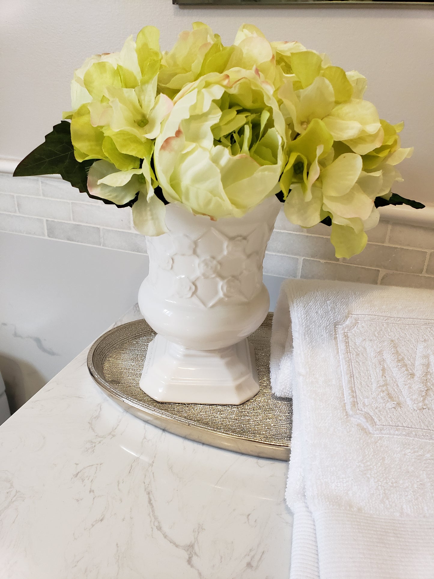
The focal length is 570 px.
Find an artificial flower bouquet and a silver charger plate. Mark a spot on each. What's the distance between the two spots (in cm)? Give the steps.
Artificial flower bouquet: at (225, 135), depth ≈ 35.7 cm
Silver charger plate: at (195, 419), depth ≈ 47.4 cm
Gap in the image plane ≈ 20.3 cm
Depth gap = 47.4 − 35.7 = 11.7 cm
Straight-line distance = √(gap in the image plane² + depth gap²) = √(20.3² + 11.7²) = 23.4 cm
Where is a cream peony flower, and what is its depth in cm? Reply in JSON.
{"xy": [221, 144], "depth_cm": 35.3}
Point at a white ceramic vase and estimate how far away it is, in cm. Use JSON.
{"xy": [206, 305], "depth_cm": 45.1}
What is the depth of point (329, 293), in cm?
47.9
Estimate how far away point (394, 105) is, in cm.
54.3
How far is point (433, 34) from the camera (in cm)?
51.1
